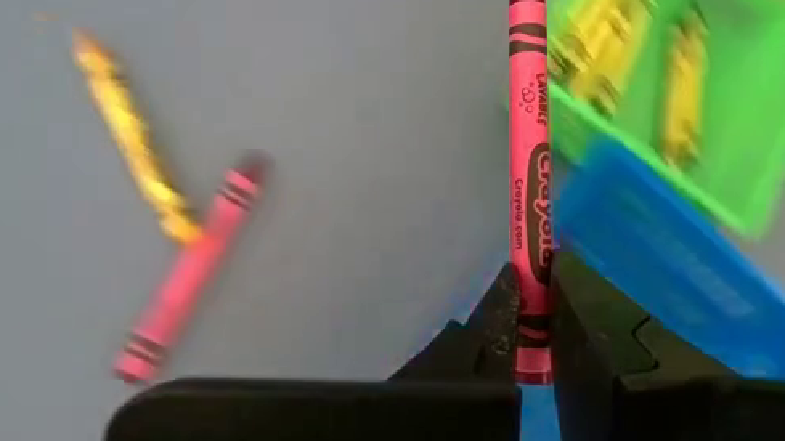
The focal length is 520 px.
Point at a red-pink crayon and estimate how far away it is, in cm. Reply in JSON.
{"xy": [156, 332], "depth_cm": 17.8}
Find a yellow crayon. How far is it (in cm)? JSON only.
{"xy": [101, 71], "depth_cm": 19.7}
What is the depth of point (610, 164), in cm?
18.9
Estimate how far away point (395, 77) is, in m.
0.233
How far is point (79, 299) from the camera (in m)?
0.180
